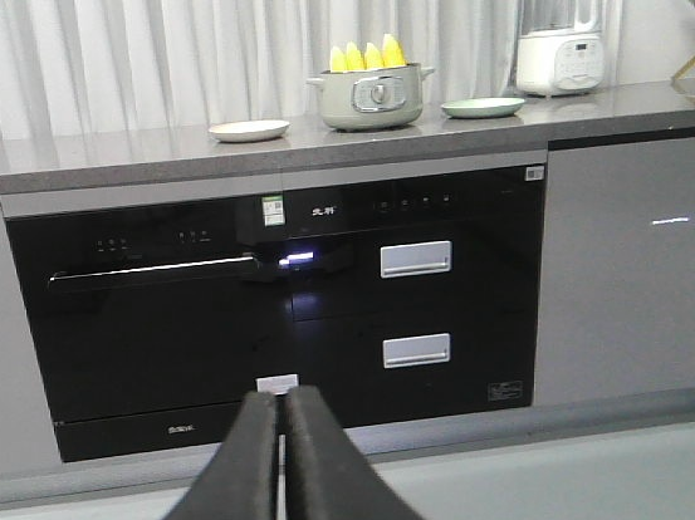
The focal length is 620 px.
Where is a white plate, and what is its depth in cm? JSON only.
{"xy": [263, 128], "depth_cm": 143.1}
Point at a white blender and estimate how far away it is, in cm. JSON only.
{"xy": [559, 50], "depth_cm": 170.4}
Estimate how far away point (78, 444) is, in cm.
151.3
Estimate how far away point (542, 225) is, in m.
1.431
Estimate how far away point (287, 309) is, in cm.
144.4
